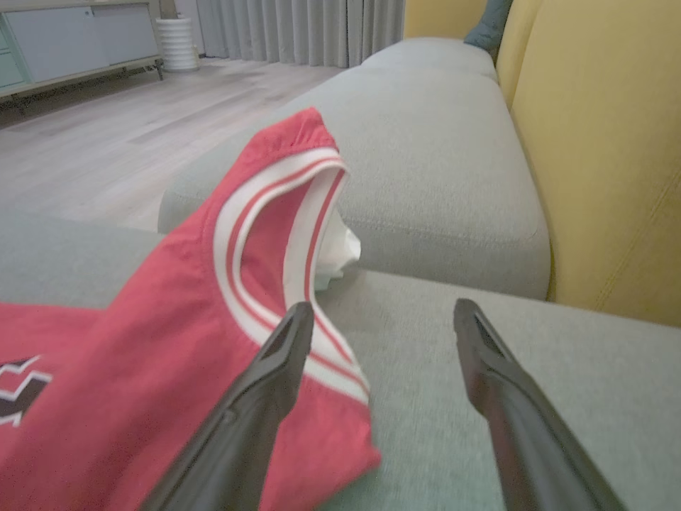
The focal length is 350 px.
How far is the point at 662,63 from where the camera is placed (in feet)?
0.969

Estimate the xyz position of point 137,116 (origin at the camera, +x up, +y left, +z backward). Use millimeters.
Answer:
(739, 1078, -2034)

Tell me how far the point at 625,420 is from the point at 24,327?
36.6 cm

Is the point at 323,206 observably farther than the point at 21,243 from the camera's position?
No

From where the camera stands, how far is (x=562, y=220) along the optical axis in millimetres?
455

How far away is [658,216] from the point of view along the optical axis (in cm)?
29.3

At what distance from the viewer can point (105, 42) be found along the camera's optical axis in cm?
233.1

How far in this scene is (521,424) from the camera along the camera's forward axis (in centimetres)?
6.1

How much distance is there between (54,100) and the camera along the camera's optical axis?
7.662 ft

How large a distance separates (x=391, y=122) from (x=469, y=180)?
24.2cm

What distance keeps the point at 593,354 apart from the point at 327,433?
185 millimetres

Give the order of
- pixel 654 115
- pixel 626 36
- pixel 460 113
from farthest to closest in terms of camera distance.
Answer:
1. pixel 460 113
2. pixel 626 36
3. pixel 654 115

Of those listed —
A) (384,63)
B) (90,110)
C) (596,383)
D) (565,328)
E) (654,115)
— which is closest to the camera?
(596,383)

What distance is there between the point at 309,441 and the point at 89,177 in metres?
1.570

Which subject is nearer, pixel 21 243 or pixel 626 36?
pixel 21 243

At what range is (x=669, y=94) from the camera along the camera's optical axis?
0.278 metres

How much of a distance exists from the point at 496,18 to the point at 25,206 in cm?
212.7

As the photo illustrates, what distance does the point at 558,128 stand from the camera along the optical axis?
56.0 cm

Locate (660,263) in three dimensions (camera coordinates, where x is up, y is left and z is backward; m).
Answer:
(-0.006, -0.312, -0.305)

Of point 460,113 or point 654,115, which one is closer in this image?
point 654,115

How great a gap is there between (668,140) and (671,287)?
0.471 ft

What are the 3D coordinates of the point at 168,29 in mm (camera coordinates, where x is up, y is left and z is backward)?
(1705, 1291, -2872)

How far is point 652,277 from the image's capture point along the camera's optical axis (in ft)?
1.031
